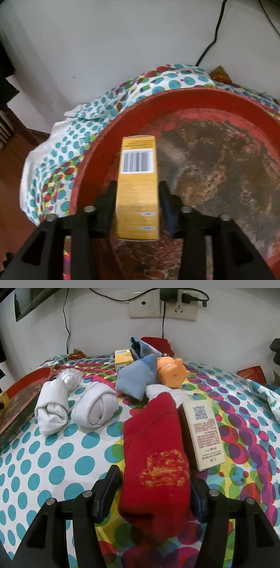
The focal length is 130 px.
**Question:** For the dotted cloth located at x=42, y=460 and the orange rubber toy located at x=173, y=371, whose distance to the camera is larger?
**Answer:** The orange rubber toy.

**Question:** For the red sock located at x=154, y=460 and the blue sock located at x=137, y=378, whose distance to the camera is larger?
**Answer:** The blue sock.

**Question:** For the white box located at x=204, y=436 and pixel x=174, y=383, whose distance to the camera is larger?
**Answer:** Pixel x=174, y=383.

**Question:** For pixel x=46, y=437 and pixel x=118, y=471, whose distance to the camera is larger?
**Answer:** Pixel x=46, y=437.

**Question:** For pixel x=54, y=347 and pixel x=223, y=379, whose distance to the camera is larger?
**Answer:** Pixel x=54, y=347.

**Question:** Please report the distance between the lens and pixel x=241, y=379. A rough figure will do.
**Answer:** 0.25 metres.

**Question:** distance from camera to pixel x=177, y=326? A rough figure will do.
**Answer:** 0.25 metres.

